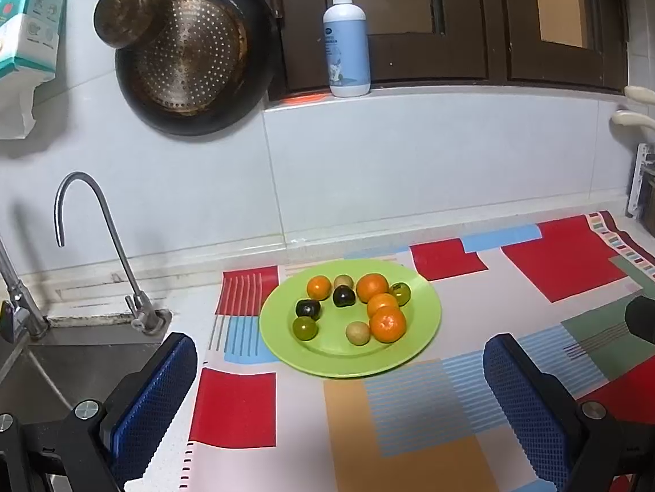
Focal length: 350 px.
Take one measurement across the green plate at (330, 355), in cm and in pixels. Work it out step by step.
Real size ~ 21.6 cm
Edges: (259, 318), (440, 318)
Size in the image = 440 - 259 = 181 px
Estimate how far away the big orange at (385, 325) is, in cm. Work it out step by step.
Real size ~ 3.9 cm
Edges: (371, 333), (404, 316)
Size in the image = sqrt((404 - 371)**2 + (333 - 316)**2) = 37 px
Depth = focal length * real size / size in the image = 350 * 3.9 / 37 = 36.9 cm
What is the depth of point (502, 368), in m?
0.092
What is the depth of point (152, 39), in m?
0.332
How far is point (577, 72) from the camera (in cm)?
51.3
